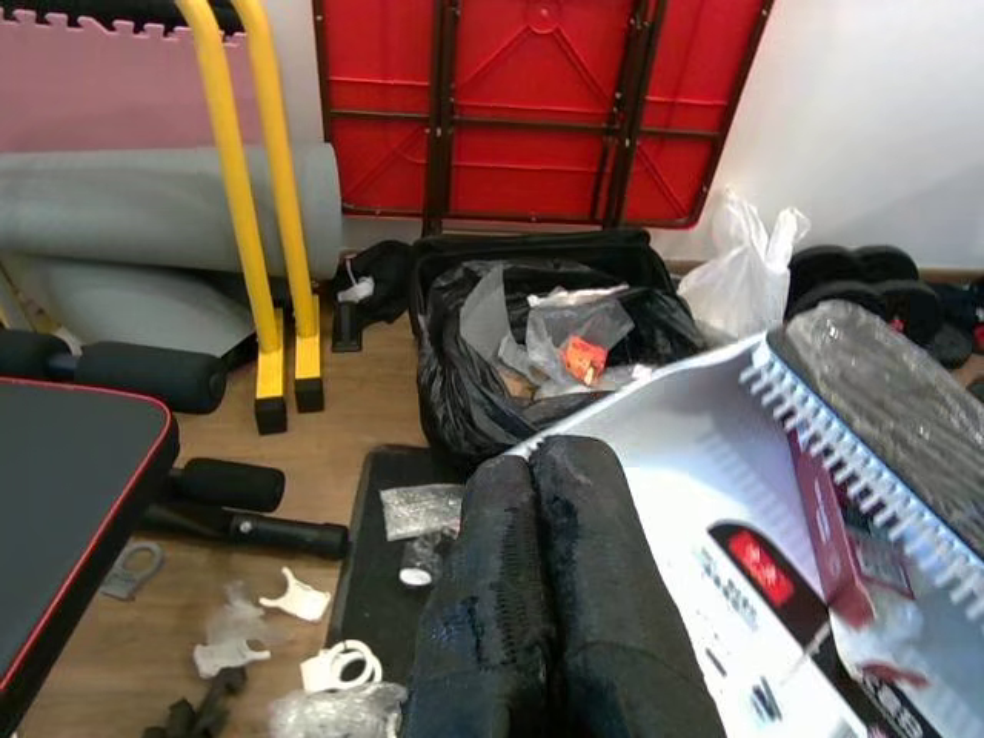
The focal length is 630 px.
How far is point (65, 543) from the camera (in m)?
0.42
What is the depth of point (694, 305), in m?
1.41
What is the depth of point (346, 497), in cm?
104.3
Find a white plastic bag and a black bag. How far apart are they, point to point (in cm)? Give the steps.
White plastic bag: pixel (735, 292), depth ≈ 136.1 cm
Black bag: pixel (472, 418), depth ≈ 87.9 cm
Gap across the image ≈ 60.4 cm
Depth gap = 136.1 - 87.9 = 48.2 cm
Distance = √(gap across the image² + depth gap²) = √(60.4² + 48.2²) = 77.3 cm
